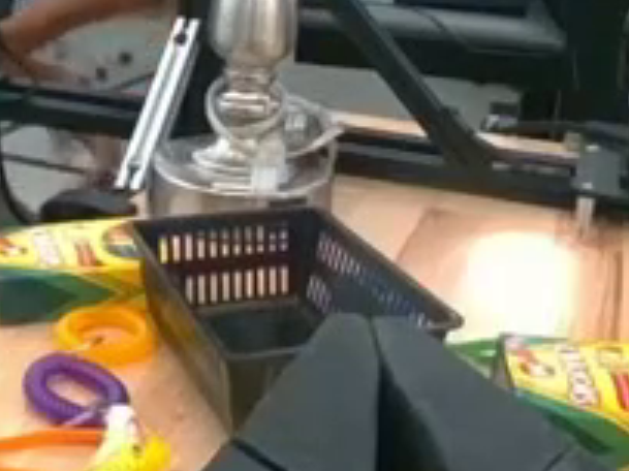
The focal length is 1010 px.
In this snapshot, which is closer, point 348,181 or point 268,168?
point 268,168

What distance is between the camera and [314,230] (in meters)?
0.580

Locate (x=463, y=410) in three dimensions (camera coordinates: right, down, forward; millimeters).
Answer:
(12, 14, 83)

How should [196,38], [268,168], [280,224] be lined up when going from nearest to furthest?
1. [280,224]
2. [268,168]
3. [196,38]

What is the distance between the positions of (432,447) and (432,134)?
720 millimetres

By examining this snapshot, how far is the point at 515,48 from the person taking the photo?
1.426 meters

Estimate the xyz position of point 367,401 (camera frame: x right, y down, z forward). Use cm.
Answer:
(0.4, 1.4, 8.5)

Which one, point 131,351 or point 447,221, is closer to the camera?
point 131,351

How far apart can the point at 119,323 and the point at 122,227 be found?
81 mm

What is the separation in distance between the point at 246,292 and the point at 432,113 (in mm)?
275

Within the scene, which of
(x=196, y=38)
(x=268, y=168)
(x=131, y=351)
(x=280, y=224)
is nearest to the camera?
(x=131, y=351)

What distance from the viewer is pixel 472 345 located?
1.542 feet

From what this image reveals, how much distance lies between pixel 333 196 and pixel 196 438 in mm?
313

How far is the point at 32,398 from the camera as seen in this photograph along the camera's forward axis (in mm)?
446

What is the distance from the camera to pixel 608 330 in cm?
55.5

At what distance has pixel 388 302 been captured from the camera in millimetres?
499

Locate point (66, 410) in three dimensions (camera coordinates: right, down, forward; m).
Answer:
(-0.109, 0.076, 0.441)

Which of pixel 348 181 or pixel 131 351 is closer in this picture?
pixel 131 351

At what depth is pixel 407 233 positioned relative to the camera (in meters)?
0.671

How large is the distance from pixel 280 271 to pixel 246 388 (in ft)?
0.582

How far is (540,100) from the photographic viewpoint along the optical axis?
1.427 meters

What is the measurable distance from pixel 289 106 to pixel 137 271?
22.8 cm

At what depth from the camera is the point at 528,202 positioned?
2.474 ft
